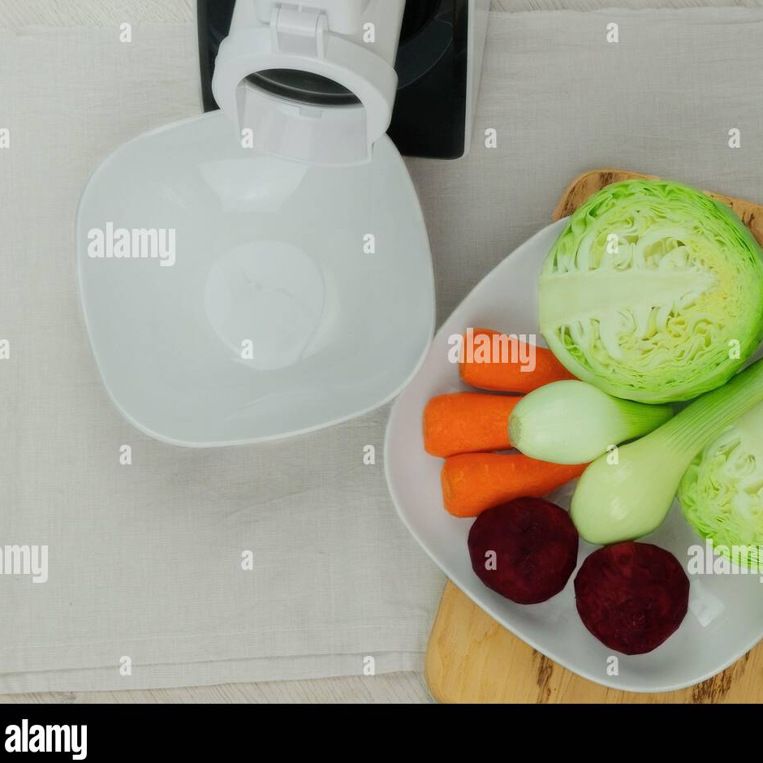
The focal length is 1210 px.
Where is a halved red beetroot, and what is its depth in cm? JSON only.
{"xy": [631, 596], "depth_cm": 70.2}
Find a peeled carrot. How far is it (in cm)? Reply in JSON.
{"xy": [498, 480], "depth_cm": 73.7}
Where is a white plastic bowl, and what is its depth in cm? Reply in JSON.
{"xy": [252, 285], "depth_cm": 81.1}
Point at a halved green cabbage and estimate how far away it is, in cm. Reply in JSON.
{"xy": [656, 292], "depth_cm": 66.3}
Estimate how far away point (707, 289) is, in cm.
66.1
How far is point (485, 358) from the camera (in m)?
0.746
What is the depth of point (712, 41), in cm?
83.7
